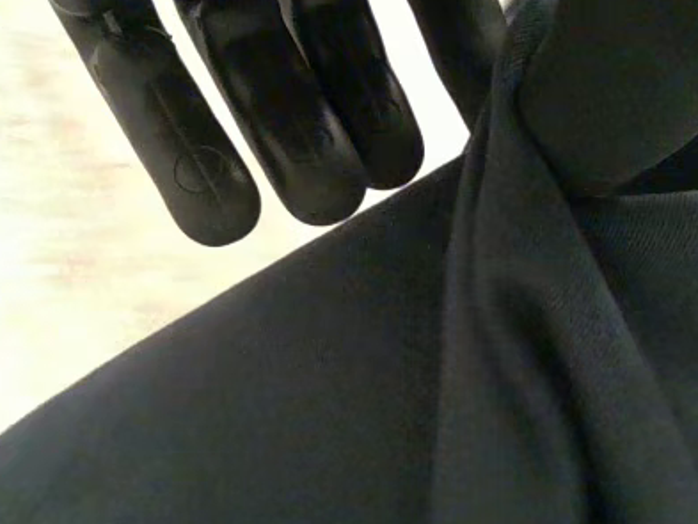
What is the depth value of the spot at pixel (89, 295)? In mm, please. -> 550
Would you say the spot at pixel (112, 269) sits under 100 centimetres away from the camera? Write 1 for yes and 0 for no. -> 1
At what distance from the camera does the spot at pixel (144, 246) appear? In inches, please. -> 22.5
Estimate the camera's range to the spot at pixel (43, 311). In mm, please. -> 534
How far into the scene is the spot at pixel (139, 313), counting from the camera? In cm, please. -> 56.5
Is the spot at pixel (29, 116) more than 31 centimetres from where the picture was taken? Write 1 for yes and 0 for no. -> 1
